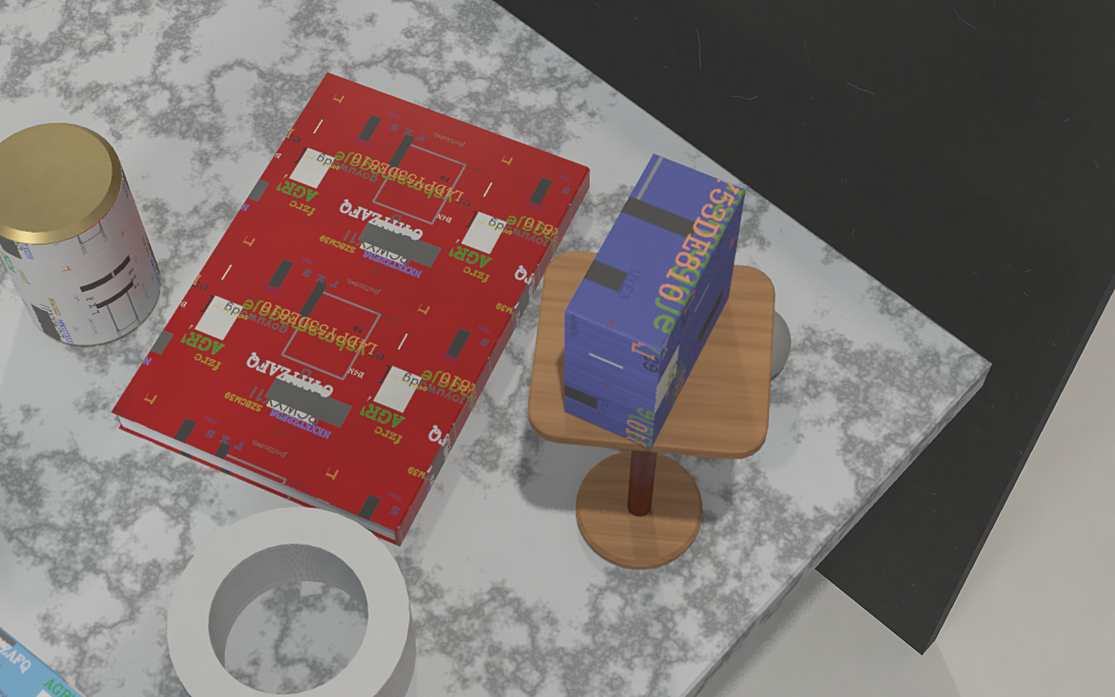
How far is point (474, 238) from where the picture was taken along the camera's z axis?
1003 millimetres

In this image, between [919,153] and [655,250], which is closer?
[655,250]

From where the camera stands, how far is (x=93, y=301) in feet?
3.122

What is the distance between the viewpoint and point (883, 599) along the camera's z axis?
5.265 ft

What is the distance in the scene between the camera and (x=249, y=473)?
944 mm

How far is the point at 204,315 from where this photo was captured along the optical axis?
0.978 metres

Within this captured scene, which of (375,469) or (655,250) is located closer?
(655,250)

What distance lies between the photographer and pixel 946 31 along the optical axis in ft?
3.359

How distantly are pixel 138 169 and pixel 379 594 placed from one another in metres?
0.325

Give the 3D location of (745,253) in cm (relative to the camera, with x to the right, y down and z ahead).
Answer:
(10.5, -5.4, 102.1)

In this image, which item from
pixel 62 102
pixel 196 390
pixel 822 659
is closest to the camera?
pixel 196 390

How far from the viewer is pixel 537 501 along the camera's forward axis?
94.6 cm

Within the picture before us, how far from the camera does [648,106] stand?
131.8 cm

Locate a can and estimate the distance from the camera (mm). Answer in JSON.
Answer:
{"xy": [74, 234], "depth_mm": 901}

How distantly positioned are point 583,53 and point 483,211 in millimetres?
356

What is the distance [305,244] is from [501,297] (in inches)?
4.47

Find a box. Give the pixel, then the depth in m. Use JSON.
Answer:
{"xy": [651, 300], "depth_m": 0.704}

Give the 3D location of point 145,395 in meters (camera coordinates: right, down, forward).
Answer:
(-0.216, 0.024, 0.955)

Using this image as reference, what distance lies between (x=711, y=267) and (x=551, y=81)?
381 mm
